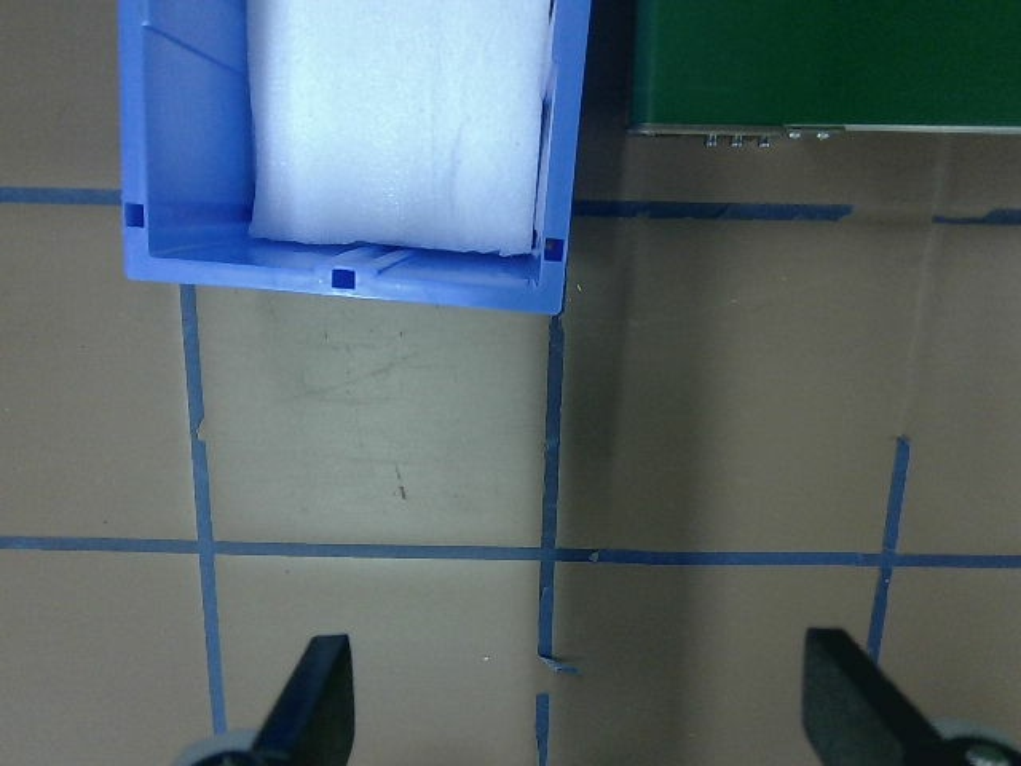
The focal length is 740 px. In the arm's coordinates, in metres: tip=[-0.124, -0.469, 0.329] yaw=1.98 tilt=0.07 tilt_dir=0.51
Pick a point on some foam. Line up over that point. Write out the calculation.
Foam: pixel (399, 107)
Where the gripper would land: (532, 377)
Offset right in the image ≈ -0.075 m
Offset up in the image ≈ 0.164 m
Image right, in the arm's axes = (cos(yaw), sin(yaw)) = (cos(1.98), sin(1.98)) = (-0.398, 0.917)
Image up, in the arm's axes = (-sin(yaw), cos(yaw)) = (-0.917, -0.398)
Move = offset right × image right + offset up × image up = -0.075 × (-0.398, 0.917) + 0.164 × (-0.917, -0.398) = (-0.121, -0.134) m
Goal = tip + move = (-0.124, -0.469) + (-0.121, -0.134) = (-0.245, -0.603) m
Length of the move = √((-0.121)² + (-0.134)²) = 0.181 m
Already lined up (within 0.02 m)? 0.181 ≥ 0.02, so no
